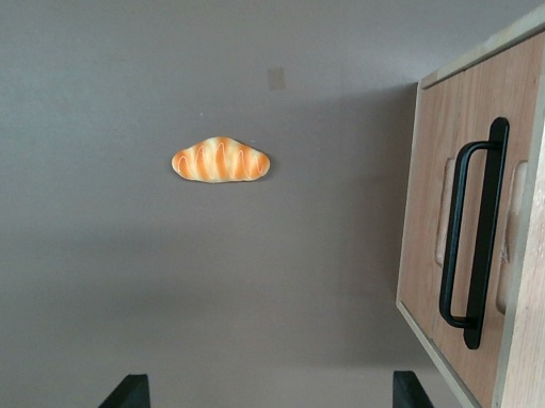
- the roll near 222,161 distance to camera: 58.3cm.
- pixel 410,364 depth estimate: 63.5cm.
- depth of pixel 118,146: 62.5cm.
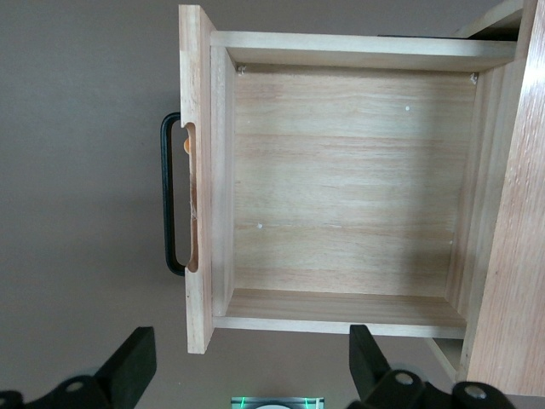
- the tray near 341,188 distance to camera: 37.8cm.
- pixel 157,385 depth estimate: 69.3cm.
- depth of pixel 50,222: 61.7cm.
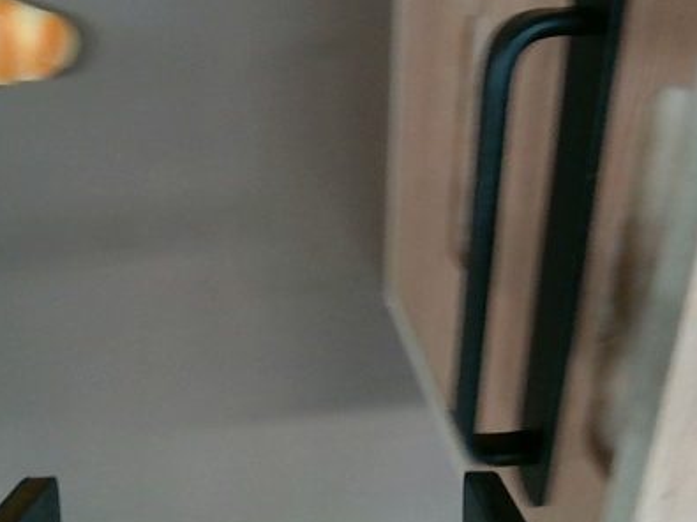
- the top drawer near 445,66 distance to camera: 35.2cm.
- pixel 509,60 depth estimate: 19.9cm.
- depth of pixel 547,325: 24.7cm.
